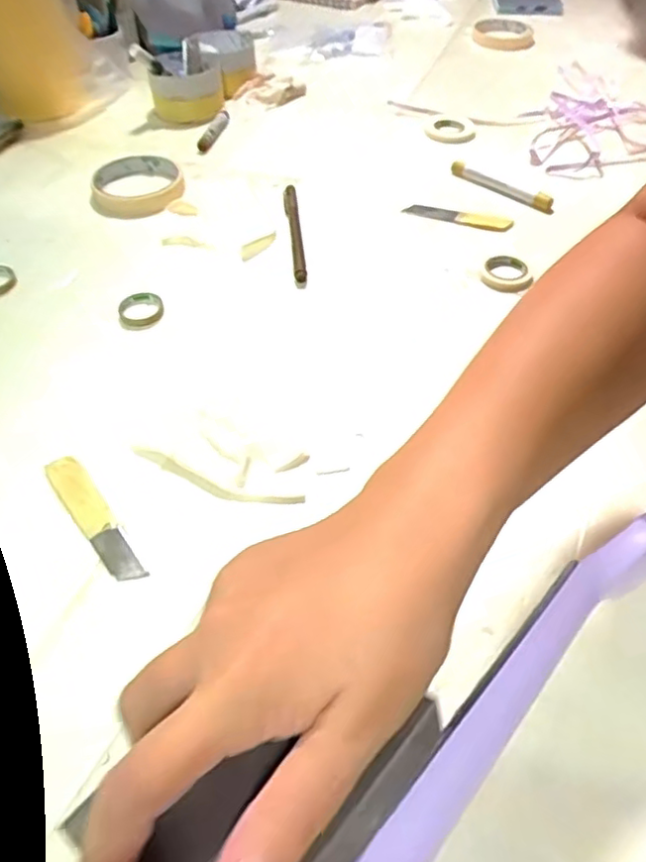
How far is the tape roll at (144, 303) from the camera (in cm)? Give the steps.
Edge pixels: (117, 311), (164, 311)
Real span parallel to the image plane ≈ 3.6 cm
Span in the image = 164 − 117 = 47 px
Focal length ≈ 630 px
Distance = focal length × real span ÷ span in the image = 630 × 3.6 ÷ 47 = 48.3 cm
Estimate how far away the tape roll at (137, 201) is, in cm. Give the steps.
Edge pixels: (90, 187), (184, 187)
Real span parallel to the image plane ≈ 9.0 cm
Span in the image = 184 − 90 = 94 px
Distance = focal length × real span ÷ span in the image = 630 × 9.0 ÷ 94 = 60.3 cm
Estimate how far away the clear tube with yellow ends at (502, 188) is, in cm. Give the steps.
Edge pixels: (451, 165), (553, 207)
Real span parallel to the image plane ≈ 10.6 cm
Span in the image = √((553 − 451)² + (207 − 165)²) = 110 px
Distance = focal length × real span ÷ span in the image = 630 × 10.6 ÷ 110 = 60.7 cm
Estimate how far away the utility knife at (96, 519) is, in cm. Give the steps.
Edge pixels: (57, 460), (132, 581)
Real span parallel to the image plane ≈ 8.4 cm
Span in the image = √((132 − 57)² + (581 − 460)²) = 142 px
Distance = focal length × real span ÷ span in the image = 630 × 8.4 ÷ 142 = 37.3 cm
